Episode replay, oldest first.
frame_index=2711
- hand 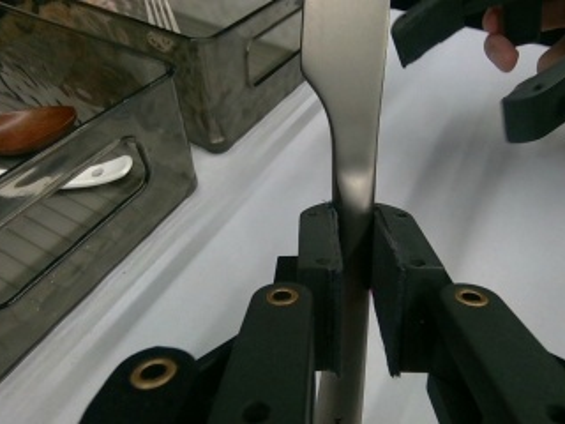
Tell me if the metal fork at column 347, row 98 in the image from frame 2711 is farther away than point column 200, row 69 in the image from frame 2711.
no
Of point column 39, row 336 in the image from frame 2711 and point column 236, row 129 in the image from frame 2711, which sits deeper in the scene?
Farther: point column 236, row 129 in the image from frame 2711
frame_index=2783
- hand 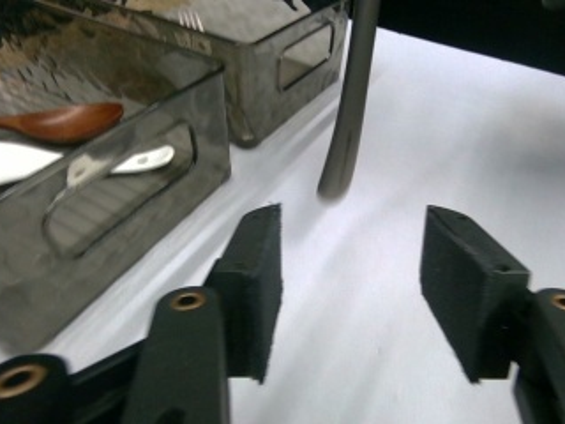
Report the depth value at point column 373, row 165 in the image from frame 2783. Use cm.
Roughly 27.4 cm.
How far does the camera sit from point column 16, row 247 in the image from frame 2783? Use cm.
It's about 14.5 cm away.
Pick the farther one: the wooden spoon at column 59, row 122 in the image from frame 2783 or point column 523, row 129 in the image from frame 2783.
Point column 523, row 129 in the image from frame 2783 sits farther back.
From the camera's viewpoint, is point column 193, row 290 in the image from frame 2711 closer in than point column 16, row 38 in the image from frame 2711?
yes
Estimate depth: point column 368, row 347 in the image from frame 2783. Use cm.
The camera is 17.9 cm from point column 368, row 347 in the image from frame 2783.
